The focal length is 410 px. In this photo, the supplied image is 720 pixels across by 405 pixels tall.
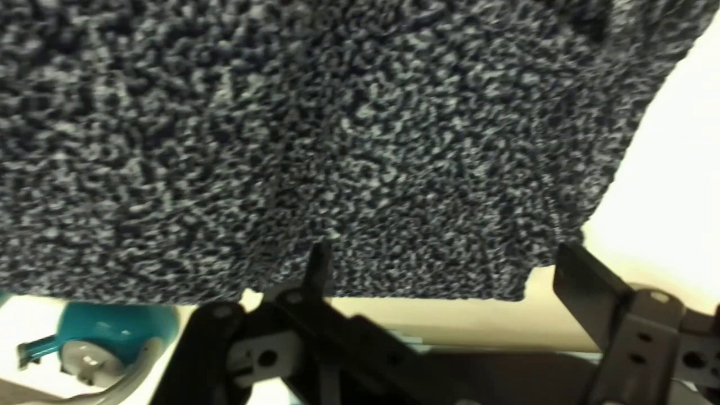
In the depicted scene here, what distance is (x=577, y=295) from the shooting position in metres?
0.14

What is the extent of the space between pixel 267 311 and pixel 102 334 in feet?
1.29

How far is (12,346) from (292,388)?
64.4 centimetres

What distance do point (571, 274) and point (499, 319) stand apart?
0.36 meters

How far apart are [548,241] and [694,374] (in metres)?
0.12

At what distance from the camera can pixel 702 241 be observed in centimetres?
40.4

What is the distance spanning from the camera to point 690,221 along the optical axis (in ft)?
1.29

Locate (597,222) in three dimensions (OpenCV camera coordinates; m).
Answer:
(0.230, 0.019, 0.403)

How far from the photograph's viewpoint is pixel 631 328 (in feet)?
0.31

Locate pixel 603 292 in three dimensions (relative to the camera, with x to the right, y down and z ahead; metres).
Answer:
(0.074, 0.028, 0.127)

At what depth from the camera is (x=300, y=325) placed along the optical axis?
0.340 ft

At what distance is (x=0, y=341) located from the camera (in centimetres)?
54.5

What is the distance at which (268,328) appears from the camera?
11.1cm

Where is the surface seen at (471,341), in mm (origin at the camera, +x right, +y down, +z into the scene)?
(130, 164, 490)

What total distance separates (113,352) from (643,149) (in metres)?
0.54

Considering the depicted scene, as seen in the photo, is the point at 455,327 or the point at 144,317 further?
the point at 455,327

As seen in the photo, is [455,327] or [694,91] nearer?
[694,91]

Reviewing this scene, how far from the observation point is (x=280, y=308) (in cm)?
11.2

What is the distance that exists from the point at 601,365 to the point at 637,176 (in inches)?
14.32

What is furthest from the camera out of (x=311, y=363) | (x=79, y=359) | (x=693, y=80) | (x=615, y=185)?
(x=79, y=359)

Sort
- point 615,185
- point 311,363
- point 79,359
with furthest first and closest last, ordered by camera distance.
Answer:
point 79,359, point 615,185, point 311,363

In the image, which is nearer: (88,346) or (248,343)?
(248,343)

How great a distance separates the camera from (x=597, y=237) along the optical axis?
413mm
